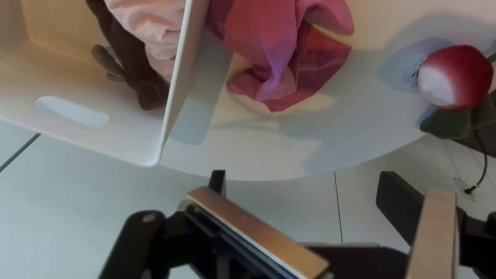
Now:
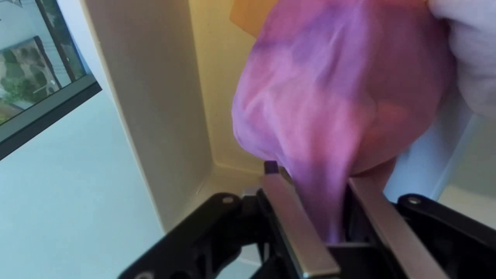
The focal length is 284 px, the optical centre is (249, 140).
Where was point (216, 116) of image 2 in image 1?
out of view
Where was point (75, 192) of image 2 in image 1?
out of view
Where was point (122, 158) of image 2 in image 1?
out of view
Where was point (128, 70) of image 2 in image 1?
out of view
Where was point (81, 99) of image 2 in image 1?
out of view
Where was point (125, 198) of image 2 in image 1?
out of view
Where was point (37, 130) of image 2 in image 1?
out of view
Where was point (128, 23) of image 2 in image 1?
out of view
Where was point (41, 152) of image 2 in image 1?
out of view
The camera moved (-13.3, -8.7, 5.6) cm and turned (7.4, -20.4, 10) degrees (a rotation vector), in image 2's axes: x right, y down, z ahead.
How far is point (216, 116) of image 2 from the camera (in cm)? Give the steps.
Same point in image 1: out of view, so can't triangulate
Depth by eye ≈ 46.4 cm
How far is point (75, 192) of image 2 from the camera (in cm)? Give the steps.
Same point in image 1: out of view, so can't triangulate
Depth by eye ≈ 98.1 cm
